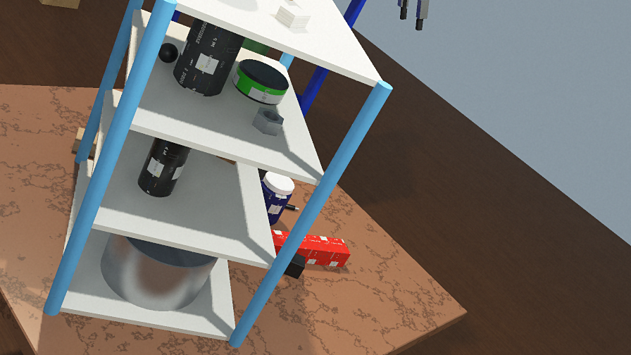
- How much larger is the depth of the cube located at column 296, row 266 than that of the can located at column 260, row 82?
- 24 cm.
- Tell me whether the spot at pixel column 289, row 61 is closer to the camera than the nut located at column 267, row 121. (Y/N)
- N.
- Under 40 cm from the camera, the block located at column 292, row 17? (Y/N)
- N.
